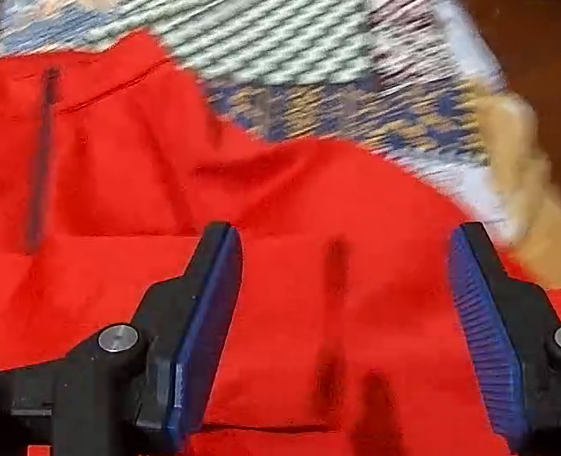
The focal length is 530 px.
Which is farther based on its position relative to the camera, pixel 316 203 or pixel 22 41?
pixel 22 41

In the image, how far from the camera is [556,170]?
90.3cm

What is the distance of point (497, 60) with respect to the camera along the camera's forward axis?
1.069m

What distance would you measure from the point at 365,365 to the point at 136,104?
10.41 inches

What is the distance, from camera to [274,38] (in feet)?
1.573

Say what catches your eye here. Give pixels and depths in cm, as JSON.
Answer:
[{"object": "patchwork bedspread", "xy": [271, 20], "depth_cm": 49.1}]

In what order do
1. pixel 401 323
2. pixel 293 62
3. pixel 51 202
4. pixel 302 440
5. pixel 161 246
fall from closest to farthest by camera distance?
pixel 302 440, pixel 401 323, pixel 161 246, pixel 51 202, pixel 293 62

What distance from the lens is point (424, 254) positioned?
0.263 m

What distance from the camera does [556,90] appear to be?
39.07 inches

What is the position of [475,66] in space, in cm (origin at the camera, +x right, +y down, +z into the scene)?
(22.5, -18.1, 56.4)

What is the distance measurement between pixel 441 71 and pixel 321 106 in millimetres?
111

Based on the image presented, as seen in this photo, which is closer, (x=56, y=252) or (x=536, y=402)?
(x=536, y=402)

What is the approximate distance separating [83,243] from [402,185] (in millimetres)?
189

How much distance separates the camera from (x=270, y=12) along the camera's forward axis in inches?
19.49

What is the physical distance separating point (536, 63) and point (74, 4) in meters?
0.965

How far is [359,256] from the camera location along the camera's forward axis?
265 mm

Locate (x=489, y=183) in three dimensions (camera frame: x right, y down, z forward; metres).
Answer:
(0.127, -0.024, 0.307)

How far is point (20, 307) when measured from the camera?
0.975 ft
